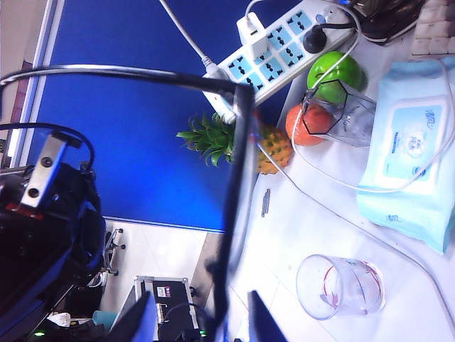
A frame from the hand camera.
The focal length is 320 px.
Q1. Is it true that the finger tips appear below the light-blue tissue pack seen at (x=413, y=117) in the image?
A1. yes

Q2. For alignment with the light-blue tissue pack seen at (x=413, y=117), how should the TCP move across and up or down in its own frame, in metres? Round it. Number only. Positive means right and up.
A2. 0.23, -0.07

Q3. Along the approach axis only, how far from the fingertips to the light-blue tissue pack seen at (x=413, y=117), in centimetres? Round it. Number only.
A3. 32

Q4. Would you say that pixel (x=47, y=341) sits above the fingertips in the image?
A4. no

